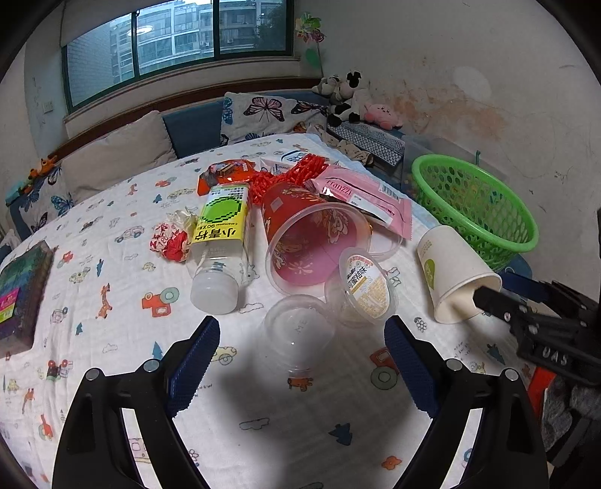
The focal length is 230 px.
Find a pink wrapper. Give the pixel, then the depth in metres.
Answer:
[361,196], 0.239 metres

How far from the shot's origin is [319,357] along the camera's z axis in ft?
0.54

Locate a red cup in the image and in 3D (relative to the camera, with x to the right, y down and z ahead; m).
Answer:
(312, 241), at (0.013, -0.016, 0.248)

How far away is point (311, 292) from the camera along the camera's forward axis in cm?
21.3

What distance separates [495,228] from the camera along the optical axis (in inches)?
14.56

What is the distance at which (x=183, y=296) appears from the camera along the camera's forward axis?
0.21 m

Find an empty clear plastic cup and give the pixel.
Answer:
(299, 339)

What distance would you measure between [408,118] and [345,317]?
1.26 meters

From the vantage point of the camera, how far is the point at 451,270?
0.17 meters

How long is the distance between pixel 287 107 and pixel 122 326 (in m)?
1.23

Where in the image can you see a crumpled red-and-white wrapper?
(171, 239)

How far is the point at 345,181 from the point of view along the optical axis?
9.80 inches

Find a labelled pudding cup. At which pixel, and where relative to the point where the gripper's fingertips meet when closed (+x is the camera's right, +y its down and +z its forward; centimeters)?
(366, 286), offset (5.7, -0.9, 5.8)

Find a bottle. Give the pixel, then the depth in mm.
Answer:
(220,241), 198 mm

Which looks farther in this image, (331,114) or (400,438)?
(331,114)

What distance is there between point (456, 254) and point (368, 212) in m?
0.10

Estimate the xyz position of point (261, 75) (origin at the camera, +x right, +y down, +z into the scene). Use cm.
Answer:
(-31.5, -150.2, 148.4)

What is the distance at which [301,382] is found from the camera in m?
0.16

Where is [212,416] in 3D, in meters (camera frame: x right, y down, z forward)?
(-0.065, 0.119, 0.132)

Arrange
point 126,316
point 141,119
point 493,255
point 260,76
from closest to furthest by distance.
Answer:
point 126,316
point 493,255
point 141,119
point 260,76

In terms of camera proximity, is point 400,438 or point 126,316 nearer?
point 400,438

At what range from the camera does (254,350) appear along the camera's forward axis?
0.17 metres

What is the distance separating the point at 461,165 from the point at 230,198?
18.39 inches
